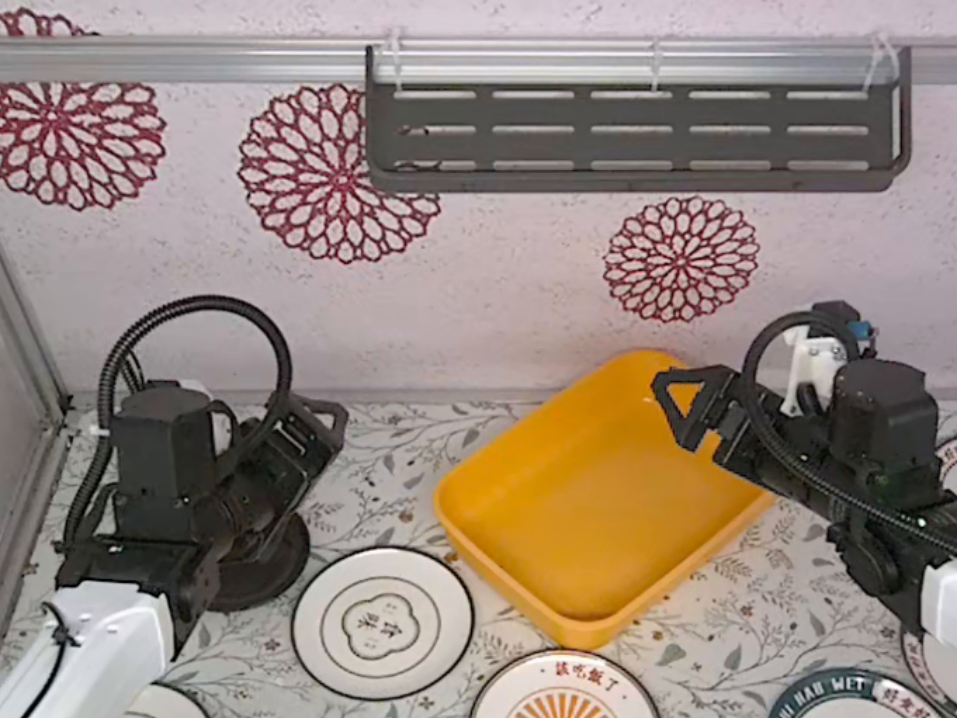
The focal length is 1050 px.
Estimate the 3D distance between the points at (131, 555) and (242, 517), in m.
0.114
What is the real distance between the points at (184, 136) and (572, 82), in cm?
38.4
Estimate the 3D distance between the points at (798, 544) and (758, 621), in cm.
11.5
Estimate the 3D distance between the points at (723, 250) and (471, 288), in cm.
28.1
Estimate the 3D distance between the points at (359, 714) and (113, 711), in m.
0.437
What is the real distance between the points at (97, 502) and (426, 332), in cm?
62.5
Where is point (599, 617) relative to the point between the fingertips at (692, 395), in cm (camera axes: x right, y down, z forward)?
-6.7, 19.5, 10.3
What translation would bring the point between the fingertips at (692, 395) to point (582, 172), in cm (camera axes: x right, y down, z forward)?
-8.3, -21.5, 9.9
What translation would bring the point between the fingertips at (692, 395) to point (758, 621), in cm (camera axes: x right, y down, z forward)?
10.0, 20.9, 18.8
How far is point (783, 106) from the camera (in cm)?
96.3
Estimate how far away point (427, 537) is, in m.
1.117
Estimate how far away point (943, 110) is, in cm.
101.4
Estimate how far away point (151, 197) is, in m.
1.080
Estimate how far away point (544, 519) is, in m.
1.110
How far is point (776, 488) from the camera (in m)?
0.773
